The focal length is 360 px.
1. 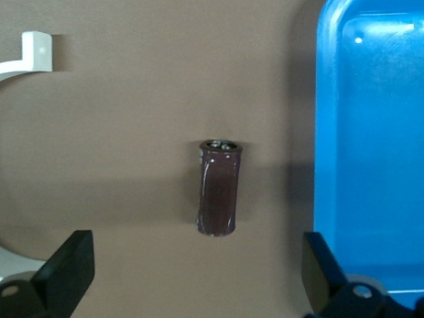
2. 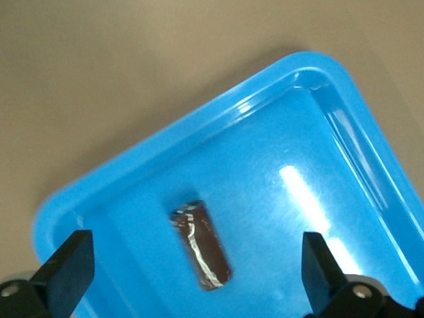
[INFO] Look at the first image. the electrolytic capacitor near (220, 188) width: 2.5 cm
